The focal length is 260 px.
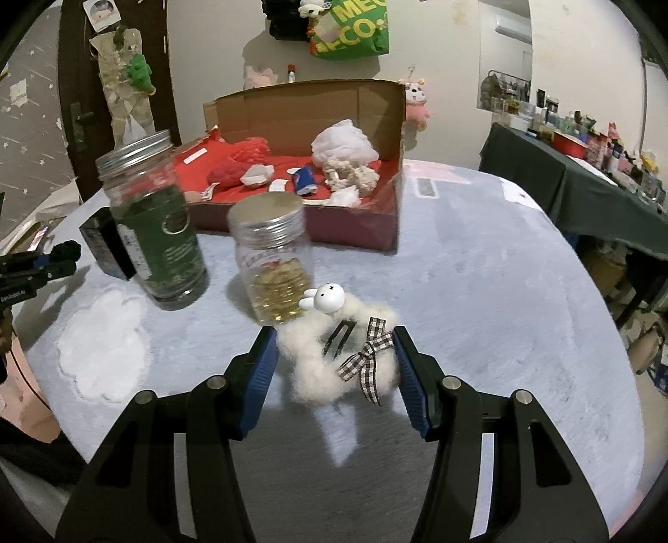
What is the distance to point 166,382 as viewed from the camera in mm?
126

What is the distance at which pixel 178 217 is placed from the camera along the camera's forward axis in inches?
5.96

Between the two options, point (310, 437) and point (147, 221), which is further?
point (147, 221)

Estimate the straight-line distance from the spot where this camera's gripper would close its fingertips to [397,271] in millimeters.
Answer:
91

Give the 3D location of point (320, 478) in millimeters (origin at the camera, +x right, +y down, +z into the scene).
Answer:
(-5, 99, 90)

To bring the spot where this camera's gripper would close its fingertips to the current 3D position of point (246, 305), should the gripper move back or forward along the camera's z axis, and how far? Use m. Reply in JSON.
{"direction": "forward", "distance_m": 0.049}

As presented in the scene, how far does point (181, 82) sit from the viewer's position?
1103mm

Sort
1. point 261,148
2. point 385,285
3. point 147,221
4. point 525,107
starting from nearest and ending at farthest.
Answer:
point 147,221 → point 385,285 → point 261,148 → point 525,107

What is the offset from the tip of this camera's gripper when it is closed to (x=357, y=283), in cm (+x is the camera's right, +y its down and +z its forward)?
(1.8, -2.4, 6.0)

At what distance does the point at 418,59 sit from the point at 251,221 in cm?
127.0

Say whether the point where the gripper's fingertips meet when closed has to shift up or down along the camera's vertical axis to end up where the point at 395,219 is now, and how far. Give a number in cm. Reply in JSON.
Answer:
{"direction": "up", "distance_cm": 7.2}

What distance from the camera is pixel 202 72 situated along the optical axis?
1057 millimetres

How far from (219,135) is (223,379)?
0.507 m

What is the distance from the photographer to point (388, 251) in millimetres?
217

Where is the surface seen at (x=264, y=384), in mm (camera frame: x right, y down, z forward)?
(-26, 45, 89)

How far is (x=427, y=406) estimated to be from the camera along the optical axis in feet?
0.220

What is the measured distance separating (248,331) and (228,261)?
81 millimetres

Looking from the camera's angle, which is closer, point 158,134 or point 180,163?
point 158,134

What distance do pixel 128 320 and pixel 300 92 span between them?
41.0 cm

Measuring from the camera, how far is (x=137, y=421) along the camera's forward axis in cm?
4.9

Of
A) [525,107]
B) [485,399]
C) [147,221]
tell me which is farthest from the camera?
[525,107]

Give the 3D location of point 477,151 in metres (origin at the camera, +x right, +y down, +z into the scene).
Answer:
(0.744, -0.587, 1.069)

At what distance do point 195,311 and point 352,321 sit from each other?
0.128 metres

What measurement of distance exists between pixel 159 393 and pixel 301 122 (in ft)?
1.424

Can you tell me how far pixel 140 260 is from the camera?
14.3 cm

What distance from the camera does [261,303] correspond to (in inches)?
5.82

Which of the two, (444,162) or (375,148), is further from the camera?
(444,162)
